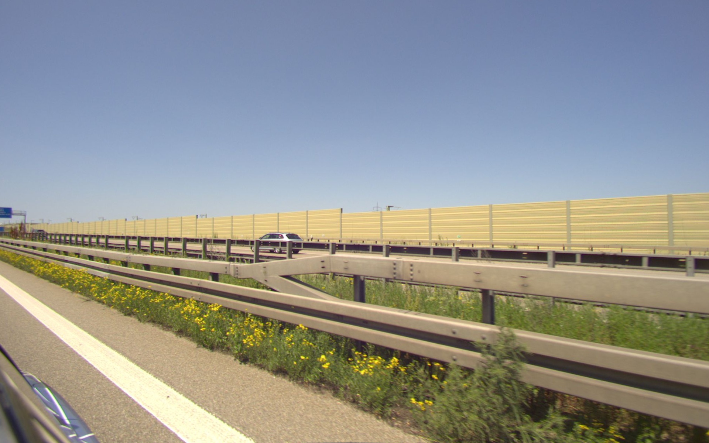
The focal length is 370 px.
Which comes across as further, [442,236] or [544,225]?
[442,236]

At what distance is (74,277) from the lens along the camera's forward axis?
9129 mm

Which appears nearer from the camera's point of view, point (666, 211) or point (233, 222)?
point (666, 211)

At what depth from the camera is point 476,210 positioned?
1093 inches

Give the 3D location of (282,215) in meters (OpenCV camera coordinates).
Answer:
(-7.76, -0.54, 42.91)

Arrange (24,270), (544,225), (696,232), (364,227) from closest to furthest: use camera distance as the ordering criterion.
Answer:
(24,270)
(696,232)
(544,225)
(364,227)

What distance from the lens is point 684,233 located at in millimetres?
20064

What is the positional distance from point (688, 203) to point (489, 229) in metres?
10.9

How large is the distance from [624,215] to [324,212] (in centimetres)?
2520

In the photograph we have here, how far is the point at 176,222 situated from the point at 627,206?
2346 inches

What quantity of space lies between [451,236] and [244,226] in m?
28.8

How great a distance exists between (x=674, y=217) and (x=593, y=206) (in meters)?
3.83

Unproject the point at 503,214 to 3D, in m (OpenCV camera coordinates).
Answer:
(11.12, -0.42, 26.45)

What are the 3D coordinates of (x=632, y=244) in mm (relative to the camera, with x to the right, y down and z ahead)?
(16579, 1390, 21571)

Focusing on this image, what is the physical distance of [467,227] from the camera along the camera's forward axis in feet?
92.5

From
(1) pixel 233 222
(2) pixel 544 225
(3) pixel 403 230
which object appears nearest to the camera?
(2) pixel 544 225

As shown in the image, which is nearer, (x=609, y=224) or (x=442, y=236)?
(x=609, y=224)

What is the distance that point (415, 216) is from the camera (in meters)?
31.2

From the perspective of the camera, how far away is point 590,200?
23.0 m

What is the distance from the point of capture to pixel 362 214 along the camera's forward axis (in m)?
35.0

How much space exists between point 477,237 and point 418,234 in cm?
505

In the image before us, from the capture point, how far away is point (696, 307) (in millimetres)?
2003

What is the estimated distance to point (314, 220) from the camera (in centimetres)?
3938
